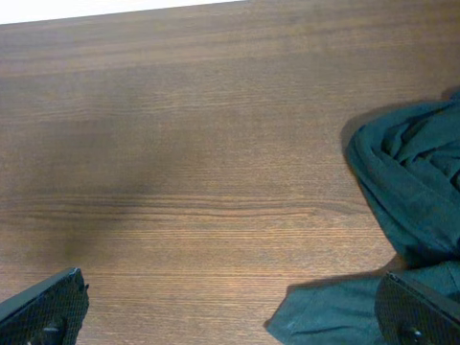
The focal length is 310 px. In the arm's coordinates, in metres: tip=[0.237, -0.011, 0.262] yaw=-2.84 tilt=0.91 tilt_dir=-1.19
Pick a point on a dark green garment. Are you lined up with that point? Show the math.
Dark green garment: pixel (443, 157)
Where the gripper would land if lowered straight down: (255, 318)
Gap right in the picture ≈ 0.227 m
Gap up in the picture ≈ 0.172 m
Picture right, in the arm's axes = (cos(yaw), sin(yaw)) = (cos(-2.84), sin(-2.84)) = (-0.955, -0.297)
Picture up, in the arm's axes = (-sin(yaw), cos(yaw)) = (0.297, -0.955)
Move = gap right × picture right + gap up × picture up = 0.227 × (-0.955, -0.297) + 0.172 × (0.297, -0.955) = (-0.166, -0.232) m
New position = tip + move = (0.237, -0.011) + (-0.166, -0.232) = (0.071, -0.243) m
Distance to move = √((-0.166)² + (-0.232)²) = 0.285 m
Lined up (within 0.02 m)? 0.285 ≥ 0.02, so no
